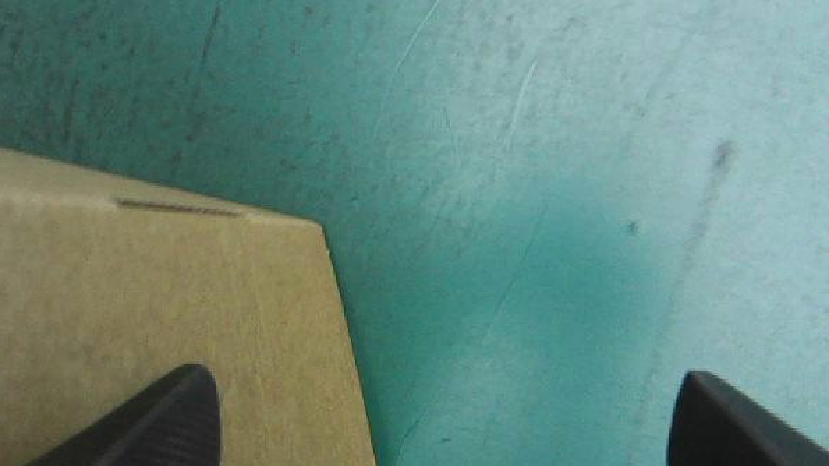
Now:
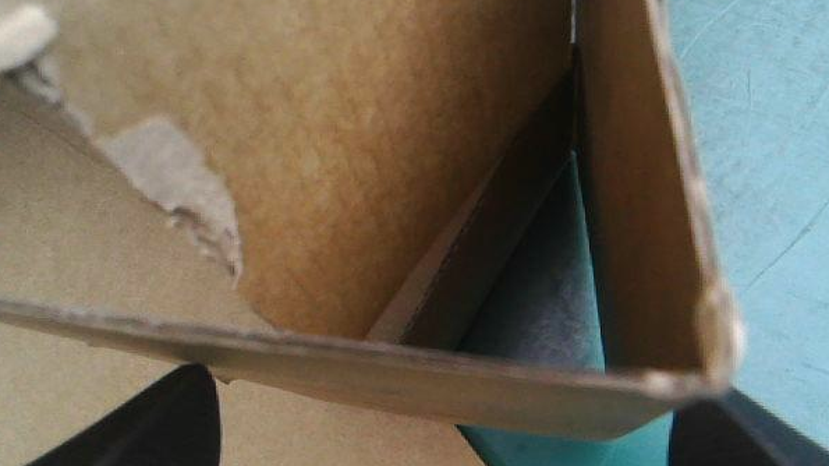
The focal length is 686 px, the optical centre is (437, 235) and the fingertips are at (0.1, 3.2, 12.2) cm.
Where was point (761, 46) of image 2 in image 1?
[448, 80]
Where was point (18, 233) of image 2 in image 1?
out of view
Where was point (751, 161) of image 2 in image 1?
[470, 194]
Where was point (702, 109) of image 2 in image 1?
[415, 157]
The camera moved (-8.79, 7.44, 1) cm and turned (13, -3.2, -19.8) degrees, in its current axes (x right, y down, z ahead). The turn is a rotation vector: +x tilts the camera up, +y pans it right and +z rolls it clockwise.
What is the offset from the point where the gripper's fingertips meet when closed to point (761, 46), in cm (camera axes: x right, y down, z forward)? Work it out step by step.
Match in image 1: (448, 80)
Lens distortion: small
Corrected for the turn = (448, 80) rotated by (-13, 3.2, 19.8) degrees = (510, 254)
Disparity in x = 510 − 761 = -251 px
Pixels from centre = 510 − 437 = 73 px
Depth = (focal length × move right − pixels from centre × move ahead) ÷ disparity = (686 × (-8.79) − 73 × 1) ÷ (-251) = (-6029.94 − 73) ÷ (-251) = -6102.94 ÷ (-251) = 24.3 cm
Right of the camera ≈ 11.3 cm
Down from the camera ≈ -6.6 cm
From the fingertips = (right, down, depth) − fingertips = (11.3, -6.6, 24.3) − (0.1, 3.2, 12.2) = (11.2, -9.8, 12.1) cm
Between the fingers? no
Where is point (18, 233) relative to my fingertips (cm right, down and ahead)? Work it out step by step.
Match in image 1: out of view, so can't triangulate
Depth ≈ 29.3 cm
Right of the camera ≈ -17.6 cm
Down from the camera ≈ -0.1 cm
From the fingertips = (right, down, depth) − fingertips = (-17.6, -0.1, 29.3) − (0.1, 3.2, 12.2) = (-17.7, -3.3, 17.1) cm
Between the fingers? no
